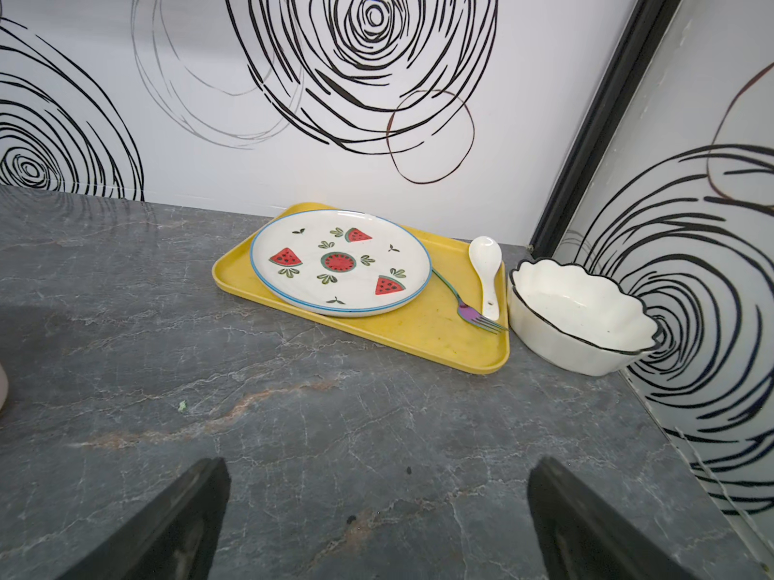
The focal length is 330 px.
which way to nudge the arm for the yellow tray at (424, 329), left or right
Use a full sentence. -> The lateral correction needed for the yellow tray at (424, 329) is to the right.
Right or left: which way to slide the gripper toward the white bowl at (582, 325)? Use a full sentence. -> To bring the tool in line with the white bowl at (582, 325), nudge it right.
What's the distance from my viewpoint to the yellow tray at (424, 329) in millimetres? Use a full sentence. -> The camera is separated from the yellow tray at (424, 329) by 320 mm.
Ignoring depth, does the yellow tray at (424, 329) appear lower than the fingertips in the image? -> No.
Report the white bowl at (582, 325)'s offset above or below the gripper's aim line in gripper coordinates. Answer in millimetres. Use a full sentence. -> For the arm to point straight at the white bowl at (582, 325), its up/down shift in the gripper's own frame is 104 mm down.
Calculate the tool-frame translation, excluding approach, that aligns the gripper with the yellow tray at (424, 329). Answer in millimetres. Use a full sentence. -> To center the yellow tray at (424, 329) on the tool axis, the gripper moves 44 mm right and 89 mm down.
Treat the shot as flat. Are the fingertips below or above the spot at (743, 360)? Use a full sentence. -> The fingertips appear below the spot at (743, 360) in the shot.
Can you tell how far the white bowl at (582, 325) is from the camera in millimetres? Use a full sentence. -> The depth of the white bowl at (582, 325) is 355 mm.
